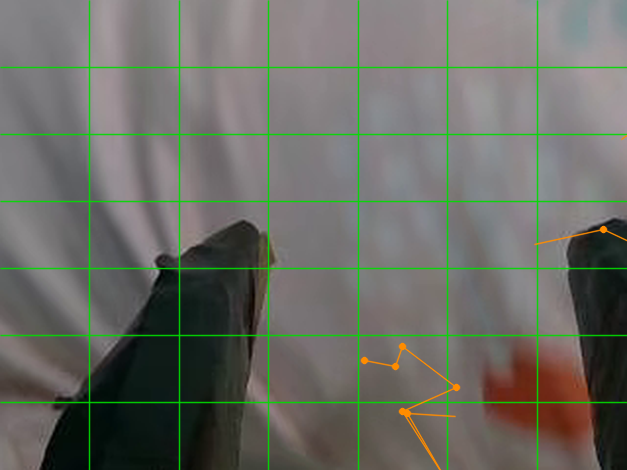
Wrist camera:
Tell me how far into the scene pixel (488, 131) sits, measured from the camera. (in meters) approx. 0.166 m
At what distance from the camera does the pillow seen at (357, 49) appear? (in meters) approx. 0.177 m
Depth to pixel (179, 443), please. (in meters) approx. 0.069 m
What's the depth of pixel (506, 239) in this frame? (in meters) approx. 0.166 m
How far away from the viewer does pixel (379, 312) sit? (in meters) approx. 0.177 m
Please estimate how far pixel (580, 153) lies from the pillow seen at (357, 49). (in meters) approx. 0.054 m
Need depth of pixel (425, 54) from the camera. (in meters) approx. 0.172 m
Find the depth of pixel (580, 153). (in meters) approx. 0.161 m
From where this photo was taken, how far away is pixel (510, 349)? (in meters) approx. 0.170 m
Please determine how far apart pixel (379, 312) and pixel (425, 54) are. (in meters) approx. 0.058 m
